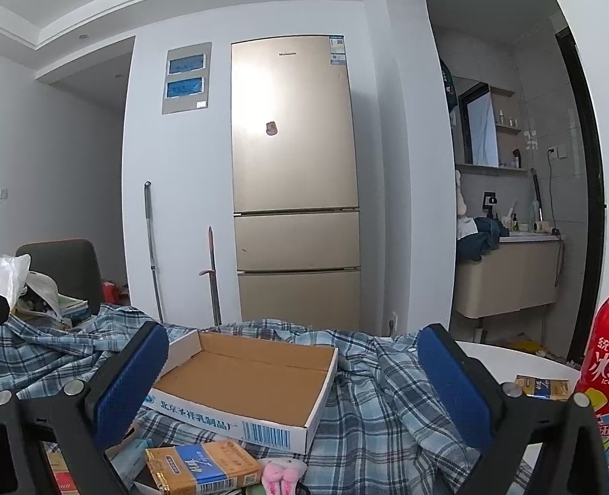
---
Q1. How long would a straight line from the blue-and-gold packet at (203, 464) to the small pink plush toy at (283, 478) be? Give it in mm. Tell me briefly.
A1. Roughly 67 mm.

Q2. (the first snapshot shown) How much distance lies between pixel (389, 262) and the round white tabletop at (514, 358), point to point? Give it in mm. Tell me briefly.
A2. 1296 mm or so.

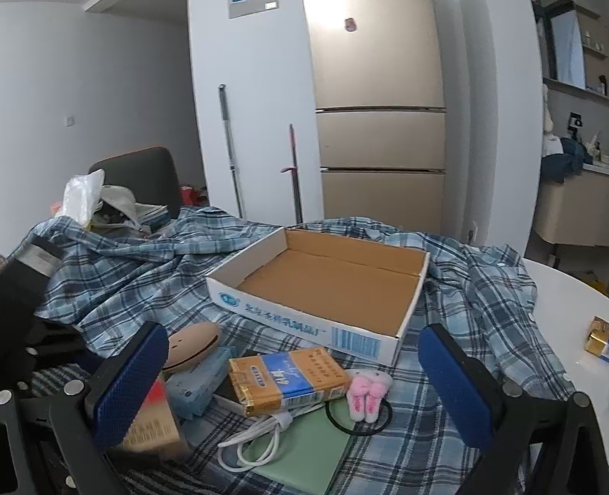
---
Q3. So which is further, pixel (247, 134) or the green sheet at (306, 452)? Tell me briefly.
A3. Pixel (247, 134), by depth.

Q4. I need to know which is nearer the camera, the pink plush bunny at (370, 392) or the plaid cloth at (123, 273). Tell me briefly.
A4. That would be the pink plush bunny.

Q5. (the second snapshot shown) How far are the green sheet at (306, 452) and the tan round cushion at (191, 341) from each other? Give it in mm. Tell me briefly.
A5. ~149 mm

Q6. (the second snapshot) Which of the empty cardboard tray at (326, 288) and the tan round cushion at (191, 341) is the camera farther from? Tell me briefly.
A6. The farther one is the empty cardboard tray.

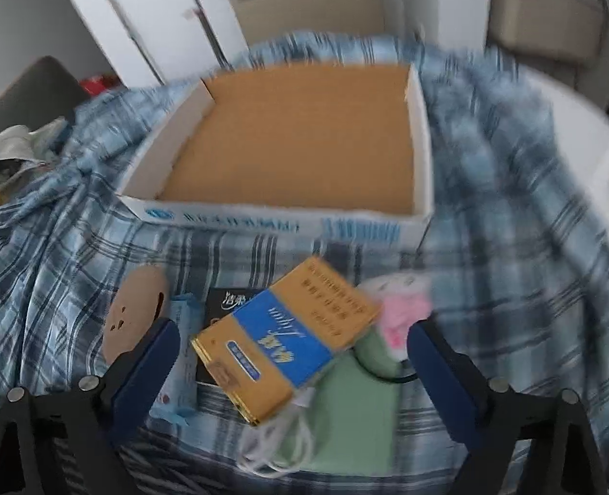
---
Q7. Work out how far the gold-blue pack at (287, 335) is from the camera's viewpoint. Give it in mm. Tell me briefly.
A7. I'd estimate 140 mm.

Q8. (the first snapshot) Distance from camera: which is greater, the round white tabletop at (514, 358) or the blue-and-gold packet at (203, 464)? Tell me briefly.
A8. The farther one is the round white tabletop.

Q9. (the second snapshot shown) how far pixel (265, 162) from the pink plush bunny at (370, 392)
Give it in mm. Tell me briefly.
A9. Just about 1727 mm.

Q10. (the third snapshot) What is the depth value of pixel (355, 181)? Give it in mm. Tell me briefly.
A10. Depth: 225 mm.

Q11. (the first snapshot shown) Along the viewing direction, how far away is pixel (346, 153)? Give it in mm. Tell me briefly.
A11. Somewhere near 1177 mm.

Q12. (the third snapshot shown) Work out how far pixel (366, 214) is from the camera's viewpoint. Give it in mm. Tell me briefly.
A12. Around 162 mm.

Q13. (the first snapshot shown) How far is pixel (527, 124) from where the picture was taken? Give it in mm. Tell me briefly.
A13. The camera is 1586 mm from pixel (527, 124).

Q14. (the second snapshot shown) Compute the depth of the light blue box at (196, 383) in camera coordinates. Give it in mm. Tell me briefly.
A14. Somewhere near 227 mm.

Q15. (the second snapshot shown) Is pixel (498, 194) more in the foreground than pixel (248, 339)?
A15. no

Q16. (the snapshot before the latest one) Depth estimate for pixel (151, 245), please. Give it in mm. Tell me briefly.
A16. The depth is 448 mm.

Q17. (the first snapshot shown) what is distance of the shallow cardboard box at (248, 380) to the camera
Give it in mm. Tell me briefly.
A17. It's 388 mm away.

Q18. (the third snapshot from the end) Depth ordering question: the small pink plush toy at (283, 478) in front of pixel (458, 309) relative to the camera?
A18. yes

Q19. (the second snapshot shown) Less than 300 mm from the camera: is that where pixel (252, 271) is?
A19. no

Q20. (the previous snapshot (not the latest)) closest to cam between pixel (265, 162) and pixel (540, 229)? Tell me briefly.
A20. Pixel (540, 229) is closer.

